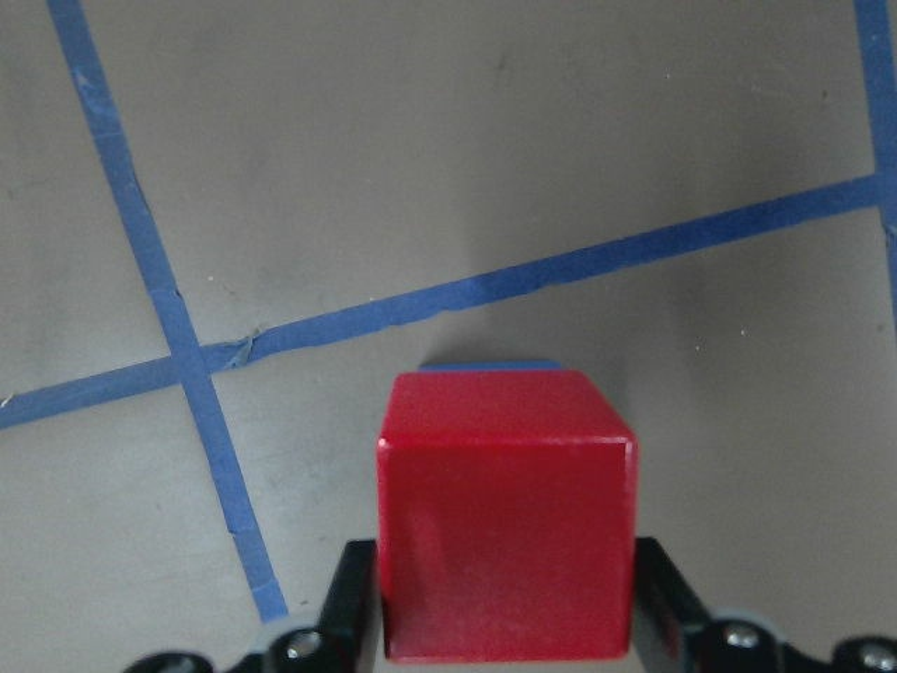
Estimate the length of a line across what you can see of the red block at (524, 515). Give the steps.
Real span ≈ 5.2 cm
Edge pixels: (381, 517), (634, 514)
Apparent span = √((634 - 381)² + (517 - 514)²) = 253 px
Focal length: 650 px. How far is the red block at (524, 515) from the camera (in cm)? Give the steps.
Depth = focal length × real span / apparent span = 650 × 5.2 / 253 = 13.4 cm
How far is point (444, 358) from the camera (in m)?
0.22
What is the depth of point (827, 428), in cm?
22.6
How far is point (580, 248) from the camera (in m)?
0.21
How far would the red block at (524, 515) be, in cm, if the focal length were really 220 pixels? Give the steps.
Depth = focal length × real span / apparent span = 220 × 5.2 / 253 = 4.5 cm
